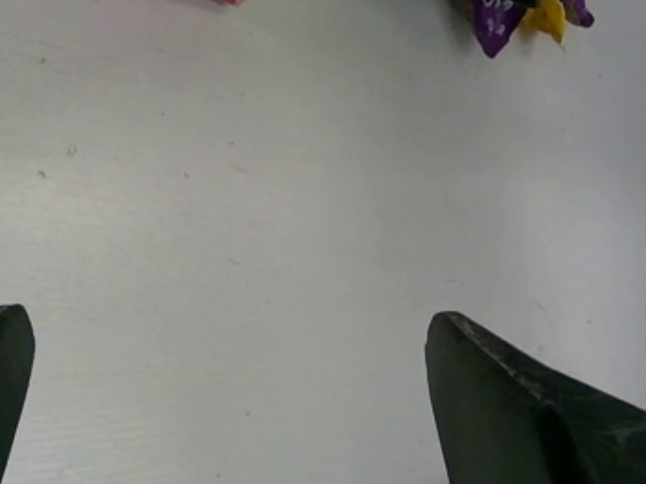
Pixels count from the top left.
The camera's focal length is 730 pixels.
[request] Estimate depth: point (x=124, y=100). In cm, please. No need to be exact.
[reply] approx. 37 centimetres
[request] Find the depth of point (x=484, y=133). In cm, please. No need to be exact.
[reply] approx. 58 centimetres
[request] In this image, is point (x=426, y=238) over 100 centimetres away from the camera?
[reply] nope
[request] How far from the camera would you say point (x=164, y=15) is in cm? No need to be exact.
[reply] approx. 39 centimetres
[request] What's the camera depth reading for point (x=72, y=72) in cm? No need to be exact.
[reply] approx. 35 centimetres
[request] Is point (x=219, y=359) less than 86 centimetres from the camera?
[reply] yep
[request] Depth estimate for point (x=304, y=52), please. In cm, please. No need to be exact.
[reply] approx. 45 centimetres
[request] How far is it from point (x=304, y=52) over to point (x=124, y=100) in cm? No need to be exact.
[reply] approx. 13 centimetres
